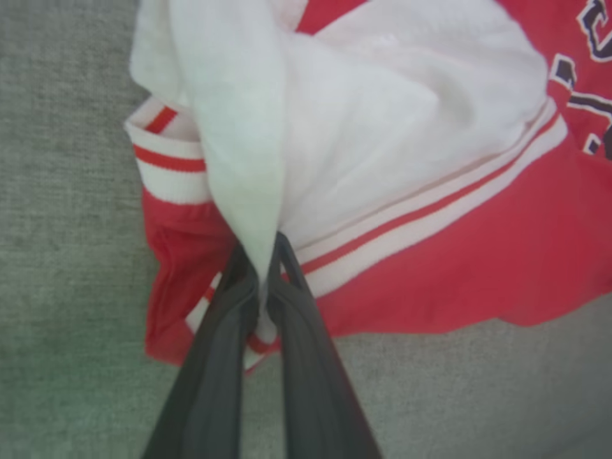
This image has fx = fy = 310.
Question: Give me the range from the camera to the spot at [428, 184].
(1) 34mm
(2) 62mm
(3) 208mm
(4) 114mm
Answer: 4

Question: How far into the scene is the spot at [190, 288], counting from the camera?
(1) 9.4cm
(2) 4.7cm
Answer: 1

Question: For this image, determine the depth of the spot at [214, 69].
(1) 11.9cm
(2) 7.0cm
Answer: 2

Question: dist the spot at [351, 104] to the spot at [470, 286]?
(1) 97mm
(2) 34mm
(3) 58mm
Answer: 1

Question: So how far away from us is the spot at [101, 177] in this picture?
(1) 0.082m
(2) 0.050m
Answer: 1

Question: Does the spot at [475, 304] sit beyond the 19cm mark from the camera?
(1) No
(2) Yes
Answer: 1

